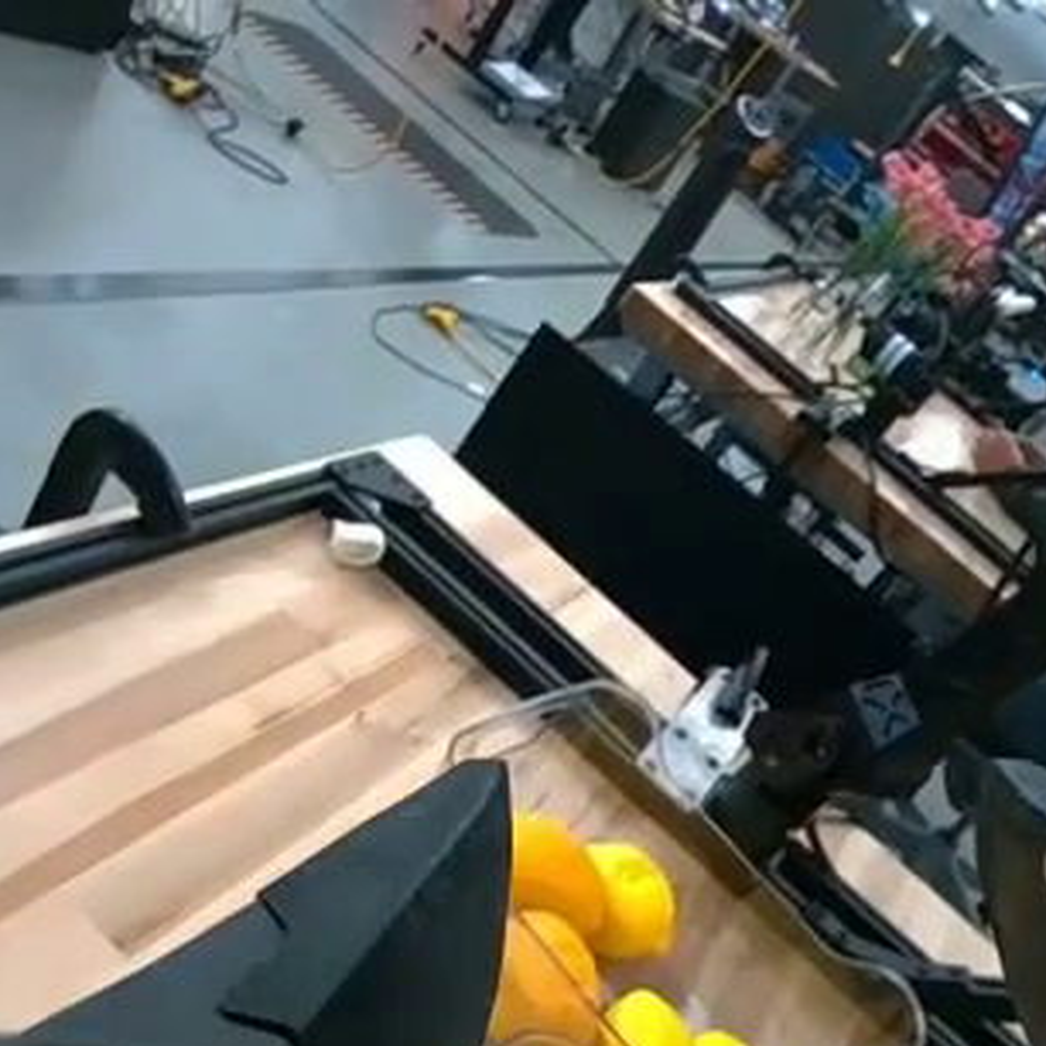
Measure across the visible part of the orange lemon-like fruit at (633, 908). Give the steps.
Actual size ~ 6.1 cm
Endpoints: (631, 844), (635, 957)
Size in pixels = sqrt((635 - 631)**2 + (957 - 844)**2) = 113 px
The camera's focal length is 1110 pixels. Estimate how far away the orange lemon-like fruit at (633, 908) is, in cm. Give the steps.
Depth = focal length * actual size / size in pixels = 1110 * 6.1 / 113 = 59.9 cm
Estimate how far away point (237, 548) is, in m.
0.685
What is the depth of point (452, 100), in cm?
516.3
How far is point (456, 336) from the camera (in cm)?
334.6
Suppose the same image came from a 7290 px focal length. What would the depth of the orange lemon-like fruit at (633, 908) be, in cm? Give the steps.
Depth = focal length * actual size / size in pixels = 7290 * 6.1 / 113 = 393.5 cm
